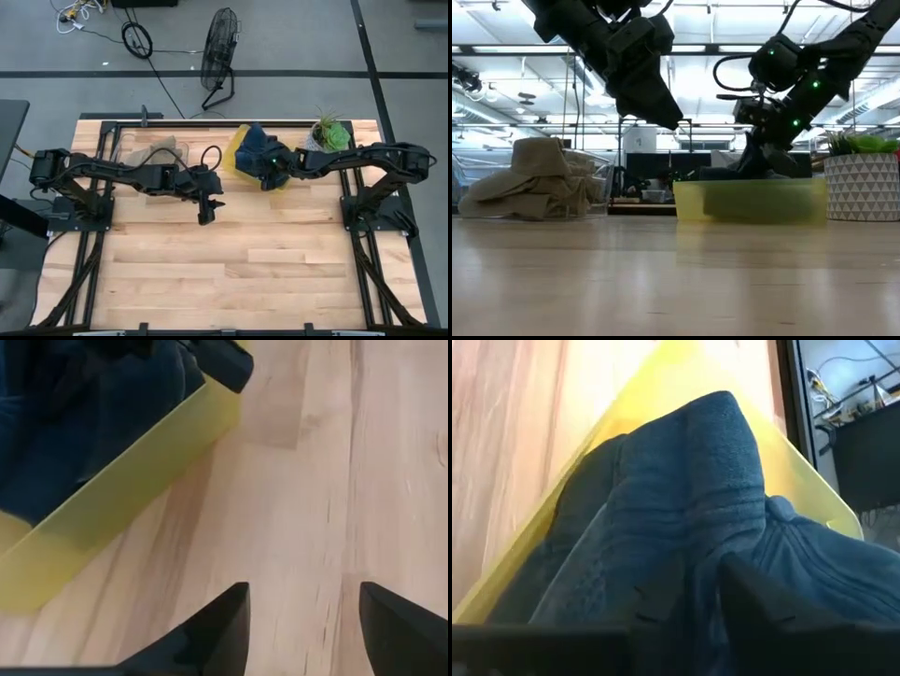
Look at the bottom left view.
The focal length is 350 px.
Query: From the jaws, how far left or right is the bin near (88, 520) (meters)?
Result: 0.126 meters to the left
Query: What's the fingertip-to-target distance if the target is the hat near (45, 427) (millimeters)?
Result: 182 millimeters
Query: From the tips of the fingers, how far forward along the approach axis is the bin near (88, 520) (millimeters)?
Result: 112 millimeters
